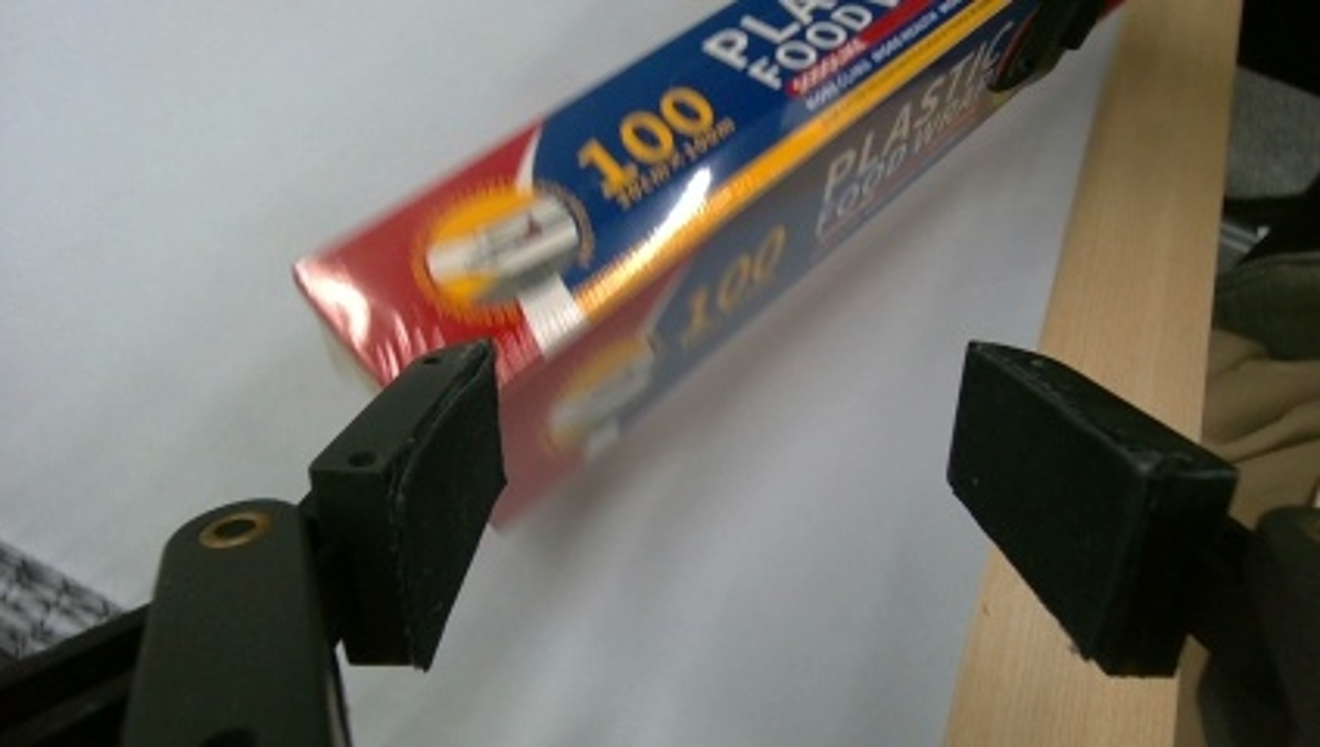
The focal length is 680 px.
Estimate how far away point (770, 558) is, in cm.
20.2
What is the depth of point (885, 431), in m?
0.224
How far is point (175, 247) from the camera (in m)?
0.226
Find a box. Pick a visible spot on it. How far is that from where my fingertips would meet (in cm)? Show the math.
Where the fingertips would meet: at (720, 385), depth ≈ 11.2 cm
Box: at (602, 247), depth ≈ 14.2 cm
Ahead = object depth − fingertip depth = 14.2 − 11.2 = 3.0 cm
Right of the fingertips ≈ -2.2 cm
Down from the fingertips ≈ -2.9 cm
Distance = √(ahead² + right² + down²) = √(3.0² + (-2.2)² + (-2.9)²) = 4.7 cm
